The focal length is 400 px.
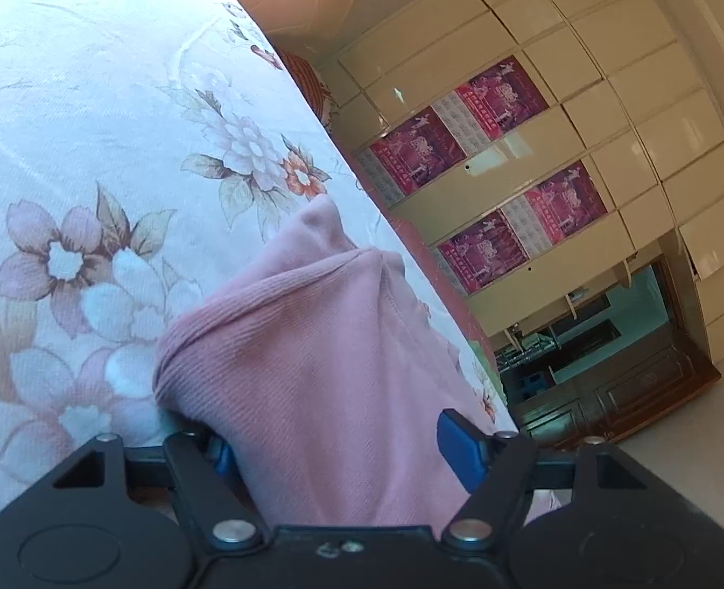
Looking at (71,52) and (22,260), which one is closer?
(22,260)

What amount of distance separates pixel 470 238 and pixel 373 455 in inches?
92.21

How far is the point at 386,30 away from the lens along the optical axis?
2.012 meters

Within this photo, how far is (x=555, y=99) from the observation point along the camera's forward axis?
77.44 inches

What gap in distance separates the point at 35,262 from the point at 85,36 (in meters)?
0.157

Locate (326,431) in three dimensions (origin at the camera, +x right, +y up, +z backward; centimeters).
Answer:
(-1.4, -5.4, -15.3)

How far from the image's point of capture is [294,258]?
0.668ft

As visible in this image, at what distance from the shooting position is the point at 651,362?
8.594 ft

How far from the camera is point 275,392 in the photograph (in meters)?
0.131

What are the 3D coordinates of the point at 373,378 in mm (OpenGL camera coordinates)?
(6, -42, -200)

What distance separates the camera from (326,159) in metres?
0.374

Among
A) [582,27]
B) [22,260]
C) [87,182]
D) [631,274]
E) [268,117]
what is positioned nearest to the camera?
[22,260]

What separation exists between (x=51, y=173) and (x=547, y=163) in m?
2.460

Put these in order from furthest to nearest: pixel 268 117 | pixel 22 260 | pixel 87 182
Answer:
1. pixel 268 117
2. pixel 87 182
3. pixel 22 260

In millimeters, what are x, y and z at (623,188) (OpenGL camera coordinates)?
(1606, 677, -2040)

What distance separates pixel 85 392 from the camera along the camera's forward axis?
0.089 m

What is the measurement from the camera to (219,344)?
0.115 metres

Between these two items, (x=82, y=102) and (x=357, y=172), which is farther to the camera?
(x=357, y=172)

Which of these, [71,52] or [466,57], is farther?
[466,57]

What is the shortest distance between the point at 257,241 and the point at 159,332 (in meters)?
0.092

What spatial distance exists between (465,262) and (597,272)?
2.920 ft

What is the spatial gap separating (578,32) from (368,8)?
124.9 cm

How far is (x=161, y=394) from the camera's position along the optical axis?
0.103 meters
